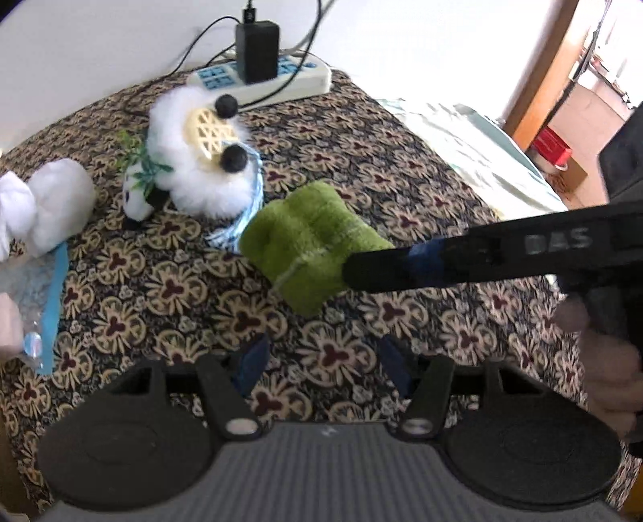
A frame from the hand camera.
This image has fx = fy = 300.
What's the distance from my viewpoint to the spot at pixel [248, 300]?
[A] 18 cm [B] 12 cm
A
What's the distance from my viewpoint to the fluffy white toy at [201, 160]?
[A] 33 cm [B] 17 cm
B
What's the distance from my viewpoint to the spot at pixel [125, 261]?
[A] 6 cm [B] 11 cm [C] 18 cm [D] 4 cm
C
